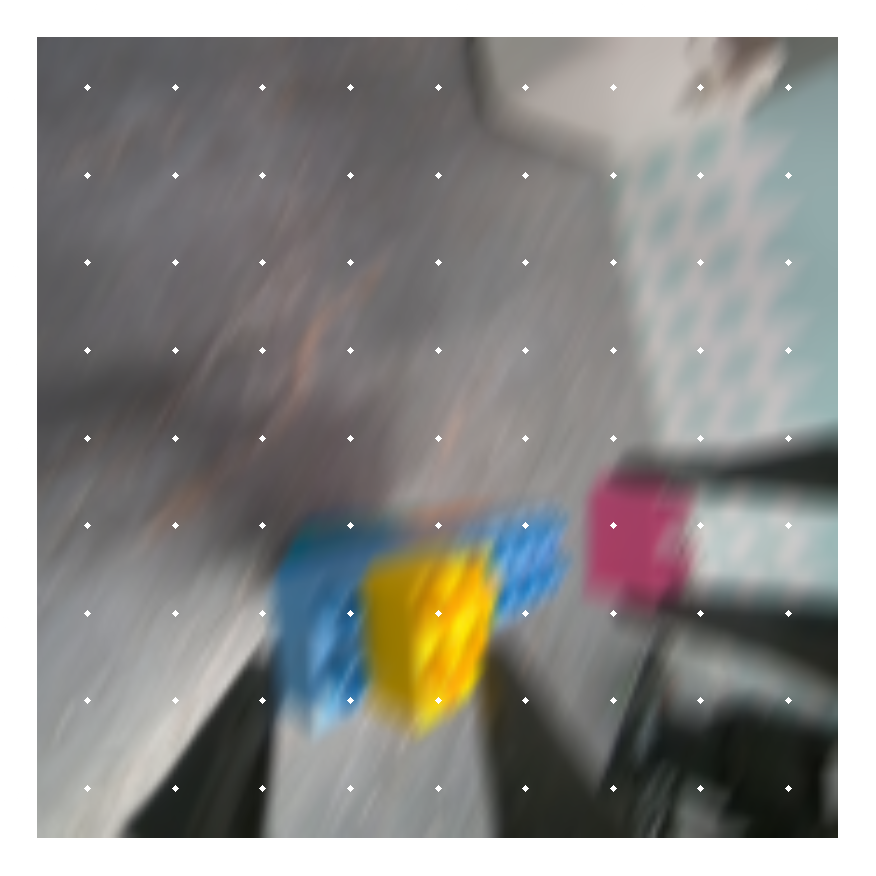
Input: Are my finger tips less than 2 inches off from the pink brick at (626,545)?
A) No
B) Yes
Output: A
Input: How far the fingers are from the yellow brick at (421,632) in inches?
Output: 0.6 inches
